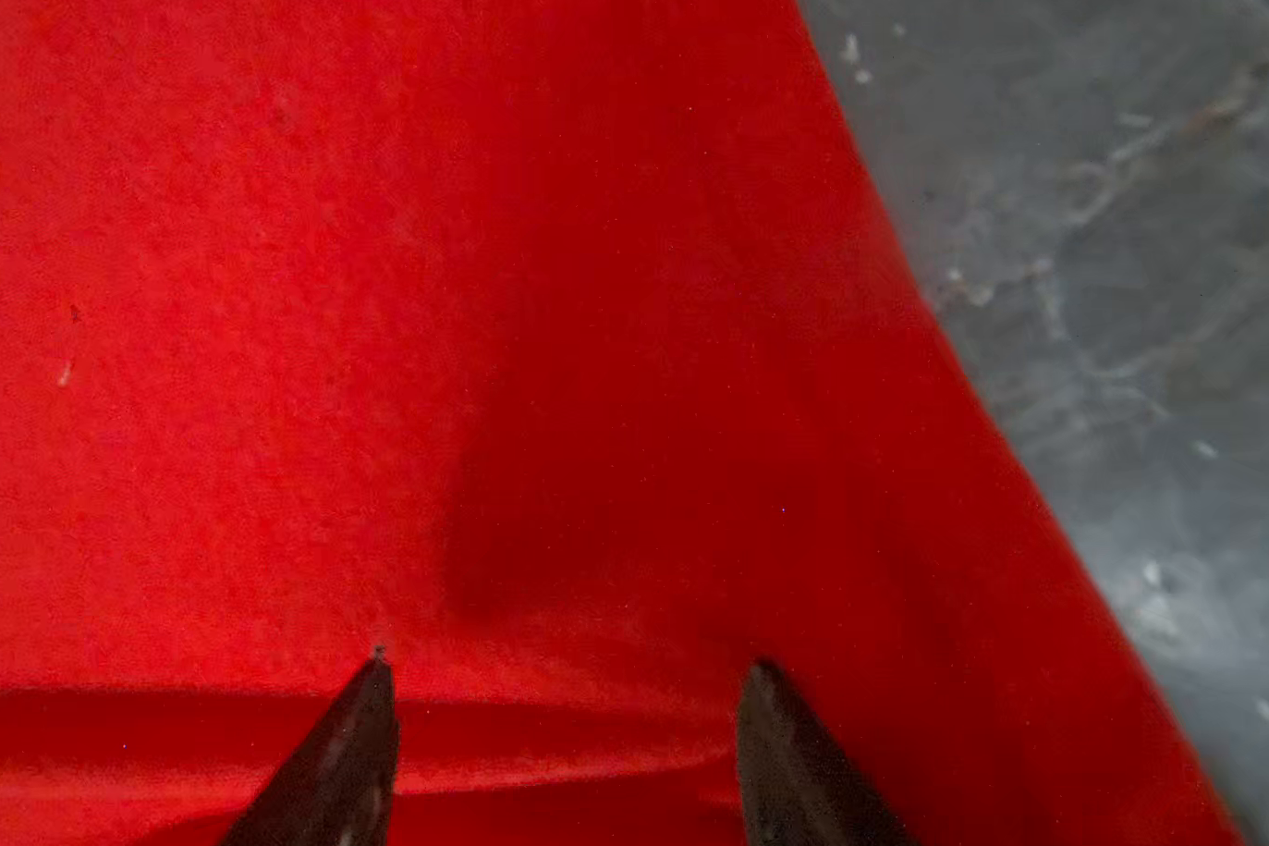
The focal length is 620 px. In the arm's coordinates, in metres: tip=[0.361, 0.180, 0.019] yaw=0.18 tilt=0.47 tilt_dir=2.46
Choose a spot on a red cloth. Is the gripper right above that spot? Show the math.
Red cloth: at (316, 282)
Spot straight below the gripper: (594, 633)
Gap right in the image ≈ -0.048 m
Gap up in the image ≈ 0.056 m
Image right, in the arm's axes = (cos(yaw), sin(yaw)) = (cos(0.18), sin(0.18)) = (0.984, 0.179)
Image up, in the arm's axes = (-sin(yaw), cos(yaw)) = (-0.179, 0.984)
Move = gap right × image right + gap up × image up = -0.048 × (0.984, 0.179) + 0.056 × (-0.179, 0.984) = (-0.057, 0.047) m
New position = tip + move = (0.361, 0.180) + (-0.057, 0.047) = (0.304, 0.227) m
Length of the move = √((-0.057)² + 0.047²) = 0.074 m
Lined up (within 0.02 m)? 0.074 ≥ 0.02, so no
